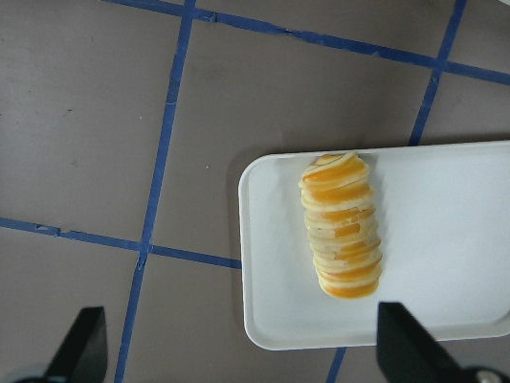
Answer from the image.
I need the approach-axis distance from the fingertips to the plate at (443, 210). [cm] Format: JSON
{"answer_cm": 28.3}
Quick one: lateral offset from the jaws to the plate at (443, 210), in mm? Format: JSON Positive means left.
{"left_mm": -224}
